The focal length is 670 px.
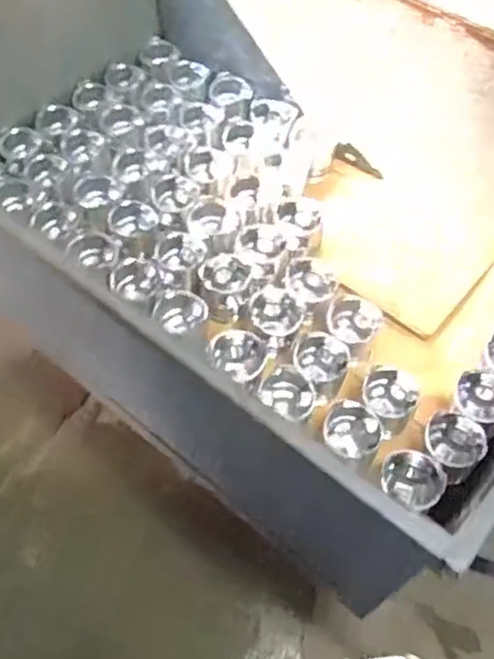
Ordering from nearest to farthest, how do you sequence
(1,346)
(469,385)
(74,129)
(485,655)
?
(469,385)
(485,655)
(74,129)
(1,346)

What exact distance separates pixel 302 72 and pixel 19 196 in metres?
0.601

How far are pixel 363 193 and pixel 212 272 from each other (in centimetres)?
42.7

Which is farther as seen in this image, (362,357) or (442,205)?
(442,205)

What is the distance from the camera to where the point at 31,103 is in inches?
53.15

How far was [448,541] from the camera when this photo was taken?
599 mm

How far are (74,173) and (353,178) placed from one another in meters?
0.565

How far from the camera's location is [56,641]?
1.309m

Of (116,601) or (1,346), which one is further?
(1,346)

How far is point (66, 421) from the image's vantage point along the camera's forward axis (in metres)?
1.410

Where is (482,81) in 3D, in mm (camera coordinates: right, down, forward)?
(380, -400, 1098)

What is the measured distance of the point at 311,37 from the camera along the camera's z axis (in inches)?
49.74

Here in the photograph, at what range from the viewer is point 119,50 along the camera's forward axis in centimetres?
145.2

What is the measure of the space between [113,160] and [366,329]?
1.957ft

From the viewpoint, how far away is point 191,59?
1.469m

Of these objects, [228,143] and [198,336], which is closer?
[198,336]

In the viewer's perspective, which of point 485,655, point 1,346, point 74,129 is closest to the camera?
point 485,655

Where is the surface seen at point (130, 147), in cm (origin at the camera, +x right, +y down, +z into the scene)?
(-23.0, -35.8, 132.6)

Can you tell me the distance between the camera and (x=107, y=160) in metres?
1.308

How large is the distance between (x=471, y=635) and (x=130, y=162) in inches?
42.58

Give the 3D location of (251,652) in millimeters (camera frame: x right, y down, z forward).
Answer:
(9, 618, 1248)

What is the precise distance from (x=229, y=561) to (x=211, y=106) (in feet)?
3.071

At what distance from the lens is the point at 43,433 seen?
139.5cm
